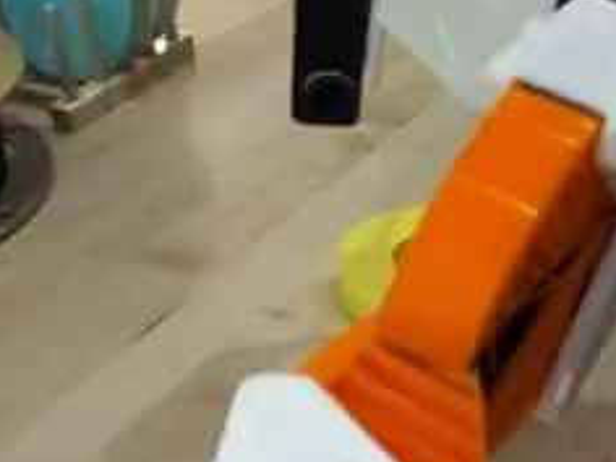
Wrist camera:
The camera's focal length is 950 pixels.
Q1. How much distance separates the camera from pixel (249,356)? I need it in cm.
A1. About 43 centimeters.

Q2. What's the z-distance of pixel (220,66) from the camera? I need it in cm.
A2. About 68 centimeters.

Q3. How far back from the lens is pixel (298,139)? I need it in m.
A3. About 0.59 meters.

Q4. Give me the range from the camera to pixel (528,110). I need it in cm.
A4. About 14 centimeters.

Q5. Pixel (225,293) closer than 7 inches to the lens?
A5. No.

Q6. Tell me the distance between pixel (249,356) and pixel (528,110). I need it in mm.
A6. About 301 millimeters.

